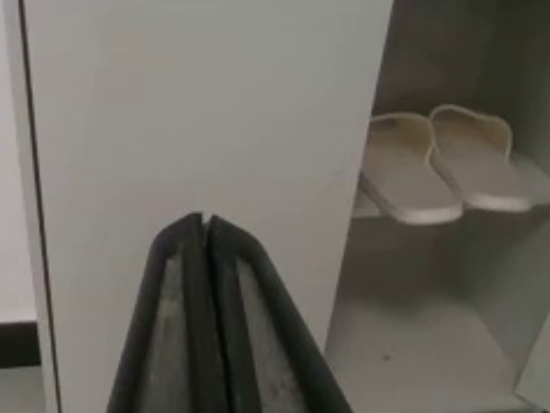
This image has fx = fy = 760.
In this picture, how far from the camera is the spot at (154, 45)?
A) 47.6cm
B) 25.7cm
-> A
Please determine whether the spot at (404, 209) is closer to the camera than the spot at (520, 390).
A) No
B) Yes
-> B
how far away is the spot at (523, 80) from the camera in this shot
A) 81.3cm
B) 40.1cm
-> A
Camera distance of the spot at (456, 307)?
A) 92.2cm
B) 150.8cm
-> A
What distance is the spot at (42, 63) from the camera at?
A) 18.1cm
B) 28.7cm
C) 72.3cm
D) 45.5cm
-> D
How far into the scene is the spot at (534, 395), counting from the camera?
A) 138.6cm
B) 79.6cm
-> B
